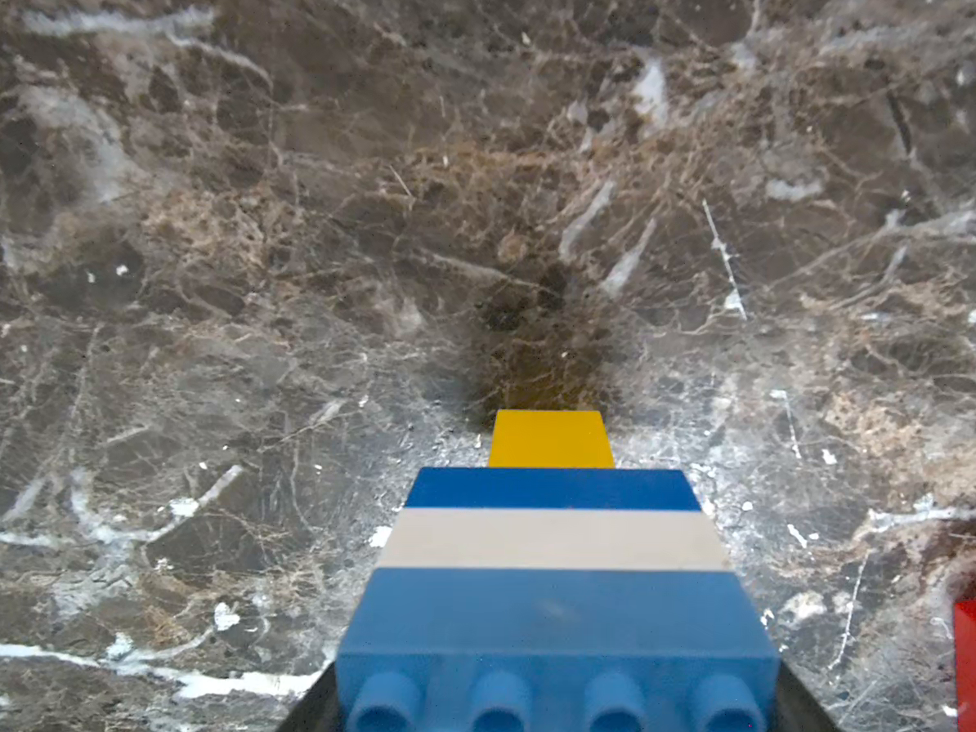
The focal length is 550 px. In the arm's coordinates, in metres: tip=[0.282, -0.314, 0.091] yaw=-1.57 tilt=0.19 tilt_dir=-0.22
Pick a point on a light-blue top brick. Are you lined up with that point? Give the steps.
Light-blue top brick: at (554, 655)
Where the gripper would land: (550, 692)
Error right in the picture ≈ 0.000 m
Error up in the picture ≈ 0.019 m
Picture right, in the arm's axes = (cos(yaw), sin(yaw)) = (cos(-1.57), sin(-1.57)) = (0.001, -1.000)
Picture up, in the arm's axes = (-sin(yaw), cos(yaw)) = (1.000, 0.001)
Move = error right × picture right + error up × picture up = 0.000 × (0.001, -1.000) + 0.019 × (1.000, 0.001) = (0.019, 0.000) m
Target = tip + move = (0.282, -0.314) + (0.019, 0.000) = (0.301, -0.314) m
Distance to move = √(0.019² + 0.000²) = 0.019 m
Lined up (within 0.02 m)? 0.019 < 0.02, so yes
